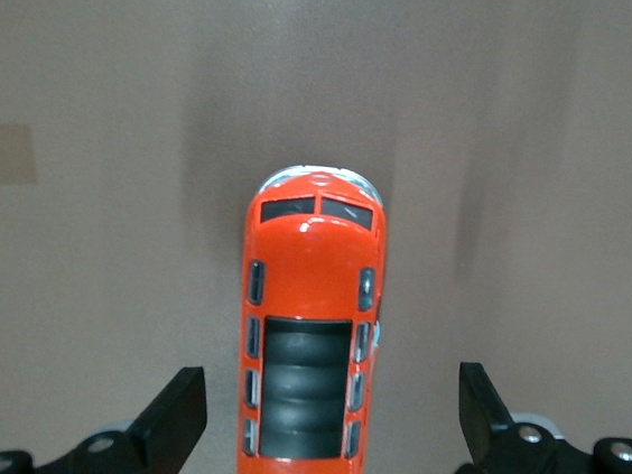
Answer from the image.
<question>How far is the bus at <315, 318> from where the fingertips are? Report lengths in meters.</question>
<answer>0.043</answer>
